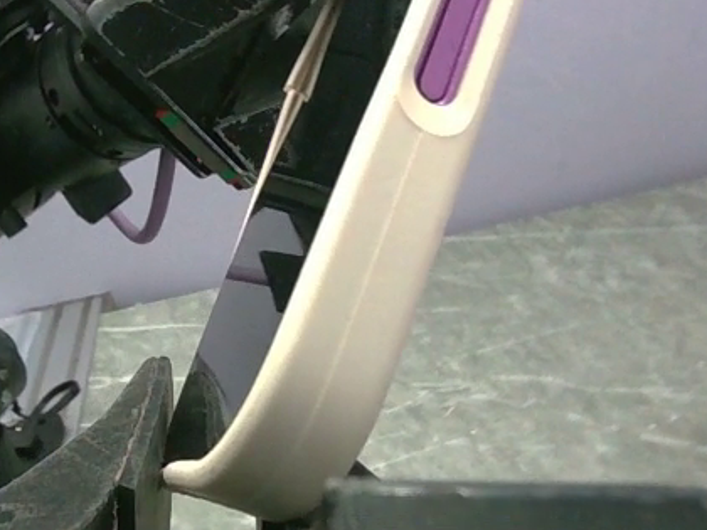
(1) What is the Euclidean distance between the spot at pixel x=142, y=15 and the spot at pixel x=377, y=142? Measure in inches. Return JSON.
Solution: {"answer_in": 4.6}
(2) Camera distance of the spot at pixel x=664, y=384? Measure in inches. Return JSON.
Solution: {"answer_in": 19.7}
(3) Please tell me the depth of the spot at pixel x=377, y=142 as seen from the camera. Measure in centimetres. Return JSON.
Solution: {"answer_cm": 7.4}
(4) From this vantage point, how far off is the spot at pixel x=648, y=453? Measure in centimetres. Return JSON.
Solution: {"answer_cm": 44.9}
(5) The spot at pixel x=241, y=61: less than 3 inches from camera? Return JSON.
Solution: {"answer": false}
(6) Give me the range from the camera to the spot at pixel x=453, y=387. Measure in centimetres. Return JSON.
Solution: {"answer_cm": 52.2}
